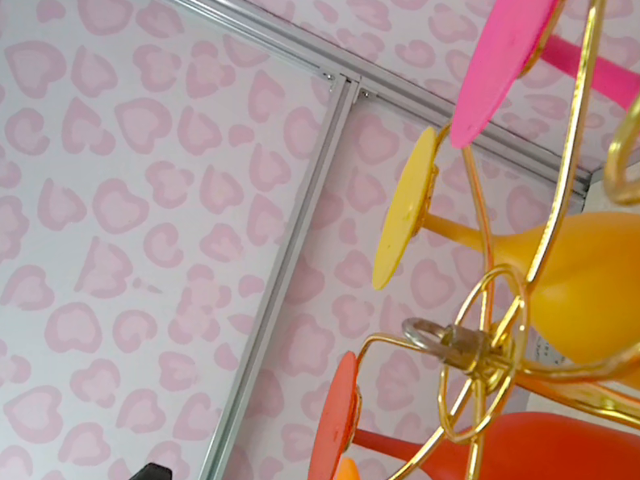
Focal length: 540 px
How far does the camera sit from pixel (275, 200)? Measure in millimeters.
around 820 mm
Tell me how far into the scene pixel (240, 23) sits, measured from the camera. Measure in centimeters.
around 83 cm
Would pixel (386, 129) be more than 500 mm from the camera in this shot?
yes
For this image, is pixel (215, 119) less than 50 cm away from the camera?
no
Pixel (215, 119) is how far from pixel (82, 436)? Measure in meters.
around 0.45 m
